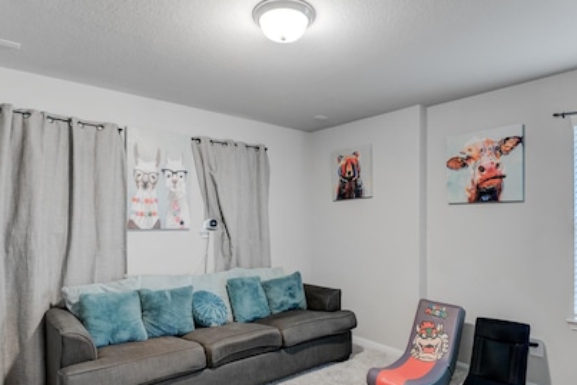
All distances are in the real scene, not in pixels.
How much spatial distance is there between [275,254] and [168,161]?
1691 millimetres

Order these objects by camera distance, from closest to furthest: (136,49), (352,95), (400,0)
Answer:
1. (400,0)
2. (136,49)
3. (352,95)

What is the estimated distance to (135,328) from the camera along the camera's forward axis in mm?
3007

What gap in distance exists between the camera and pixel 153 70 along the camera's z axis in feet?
10.6

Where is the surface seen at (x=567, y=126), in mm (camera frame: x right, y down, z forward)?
(2142, -495, 3224)

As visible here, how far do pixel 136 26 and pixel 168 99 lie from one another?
4.96ft

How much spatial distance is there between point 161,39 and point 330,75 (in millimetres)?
1295

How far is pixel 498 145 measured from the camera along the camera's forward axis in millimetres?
3607

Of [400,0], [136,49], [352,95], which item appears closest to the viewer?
[400,0]

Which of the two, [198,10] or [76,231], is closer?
[198,10]

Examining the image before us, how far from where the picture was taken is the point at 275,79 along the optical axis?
3.40 metres

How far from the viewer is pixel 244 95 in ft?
12.5

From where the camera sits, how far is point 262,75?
3303mm

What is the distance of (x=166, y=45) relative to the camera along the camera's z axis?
2758mm

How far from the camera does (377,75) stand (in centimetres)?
332

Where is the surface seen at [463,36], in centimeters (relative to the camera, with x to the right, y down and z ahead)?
(108, -96, 265)

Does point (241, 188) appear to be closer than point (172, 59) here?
No

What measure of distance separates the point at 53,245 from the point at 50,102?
3.79 ft

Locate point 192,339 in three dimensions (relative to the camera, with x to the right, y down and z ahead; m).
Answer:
(-0.74, 1.14, 3.08)

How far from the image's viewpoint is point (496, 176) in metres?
3.61

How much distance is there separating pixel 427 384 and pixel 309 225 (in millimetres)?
2621

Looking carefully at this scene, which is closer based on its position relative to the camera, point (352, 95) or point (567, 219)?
point (567, 219)

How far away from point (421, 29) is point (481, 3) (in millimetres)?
366
